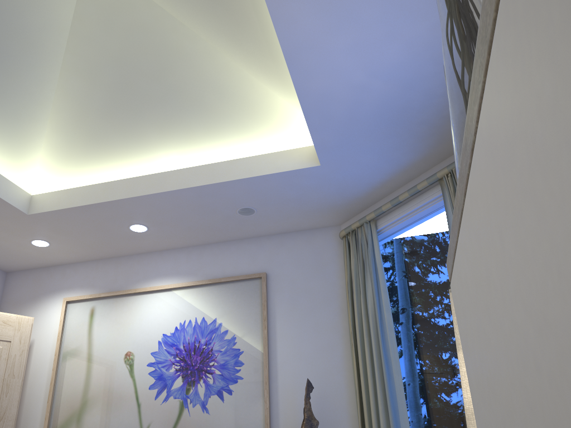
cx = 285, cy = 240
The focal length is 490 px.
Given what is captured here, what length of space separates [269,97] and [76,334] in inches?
92.5

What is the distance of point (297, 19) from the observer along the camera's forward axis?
6.37 ft

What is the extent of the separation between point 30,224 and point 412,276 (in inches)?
103

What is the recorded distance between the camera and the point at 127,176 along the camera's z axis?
3349mm

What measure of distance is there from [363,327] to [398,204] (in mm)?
800

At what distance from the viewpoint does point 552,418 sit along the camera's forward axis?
24 cm

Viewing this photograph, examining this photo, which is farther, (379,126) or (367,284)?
(367,284)

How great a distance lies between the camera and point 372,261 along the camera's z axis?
3.16 m

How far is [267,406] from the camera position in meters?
3.22

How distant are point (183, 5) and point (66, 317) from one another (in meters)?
2.55

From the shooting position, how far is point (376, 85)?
2.30 meters

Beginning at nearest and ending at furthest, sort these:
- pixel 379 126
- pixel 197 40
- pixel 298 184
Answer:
pixel 379 126
pixel 197 40
pixel 298 184

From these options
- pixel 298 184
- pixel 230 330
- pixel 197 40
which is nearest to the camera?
pixel 197 40

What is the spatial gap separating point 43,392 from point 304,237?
2270mm

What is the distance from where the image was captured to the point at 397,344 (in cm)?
303

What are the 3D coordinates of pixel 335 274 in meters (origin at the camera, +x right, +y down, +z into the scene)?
(0.36, 0.24, 3.49)

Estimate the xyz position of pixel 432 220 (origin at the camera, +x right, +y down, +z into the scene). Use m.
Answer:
(0.89, -0.12, 2.99)

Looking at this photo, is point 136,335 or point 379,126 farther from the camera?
point 136,335

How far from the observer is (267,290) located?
3571mm

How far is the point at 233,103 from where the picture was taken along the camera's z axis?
2991 mm

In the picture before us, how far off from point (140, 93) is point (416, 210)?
1.83 meters

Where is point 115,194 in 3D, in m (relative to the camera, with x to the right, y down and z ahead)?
(-1.10, -0.30, 3.19)

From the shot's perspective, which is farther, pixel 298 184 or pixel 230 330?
pixel 230 330
